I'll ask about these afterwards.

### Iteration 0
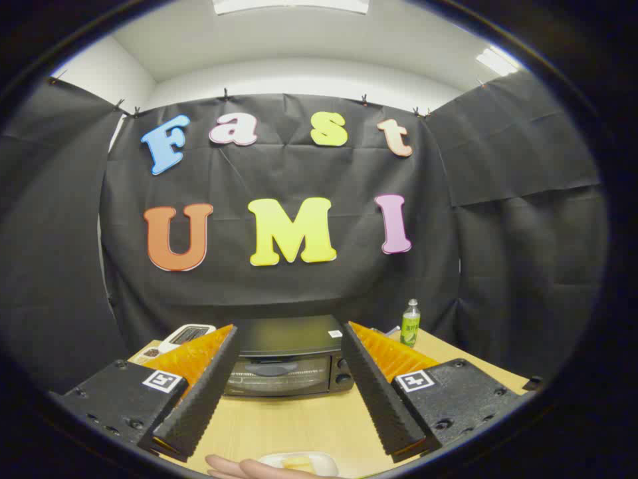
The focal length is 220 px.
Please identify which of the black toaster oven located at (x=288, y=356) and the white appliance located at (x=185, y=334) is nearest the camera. black toaster oven
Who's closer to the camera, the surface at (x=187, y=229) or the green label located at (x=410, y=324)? green label located at (x=410, y=324)
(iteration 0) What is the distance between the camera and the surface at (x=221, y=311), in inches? 28.9

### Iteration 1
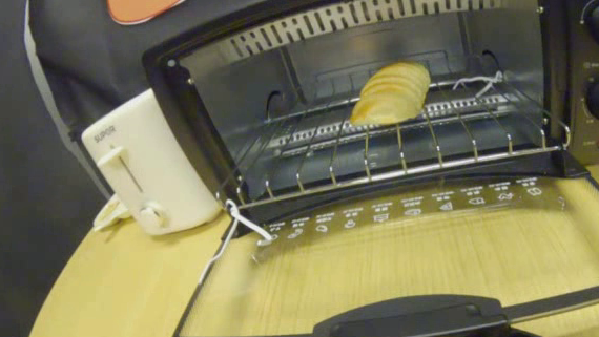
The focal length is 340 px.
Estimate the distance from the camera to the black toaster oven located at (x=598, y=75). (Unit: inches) 6.0
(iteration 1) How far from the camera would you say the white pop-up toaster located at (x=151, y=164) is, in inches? 11.6
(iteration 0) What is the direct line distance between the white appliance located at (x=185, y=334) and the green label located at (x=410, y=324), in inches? 27.4

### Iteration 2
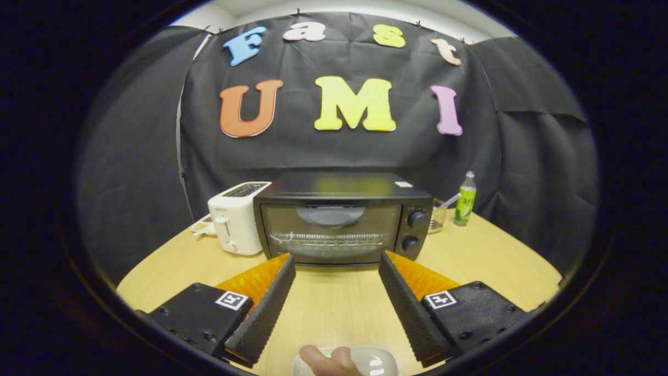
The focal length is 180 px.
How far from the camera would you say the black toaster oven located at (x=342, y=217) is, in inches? 11.3
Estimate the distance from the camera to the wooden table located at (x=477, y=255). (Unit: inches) 12.7
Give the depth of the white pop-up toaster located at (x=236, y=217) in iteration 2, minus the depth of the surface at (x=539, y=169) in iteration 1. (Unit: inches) 5.9
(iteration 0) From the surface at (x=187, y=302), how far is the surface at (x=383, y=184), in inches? 42.3
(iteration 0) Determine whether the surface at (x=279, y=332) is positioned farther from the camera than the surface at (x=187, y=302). no
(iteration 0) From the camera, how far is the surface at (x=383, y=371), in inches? 3.2
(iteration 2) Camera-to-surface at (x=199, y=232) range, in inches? 16.7
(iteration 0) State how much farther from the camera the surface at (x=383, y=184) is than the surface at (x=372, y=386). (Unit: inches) 37.4
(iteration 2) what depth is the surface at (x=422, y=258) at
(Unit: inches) 14.2
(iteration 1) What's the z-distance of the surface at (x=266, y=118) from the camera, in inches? 13.5
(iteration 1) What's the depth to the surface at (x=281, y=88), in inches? 15.5
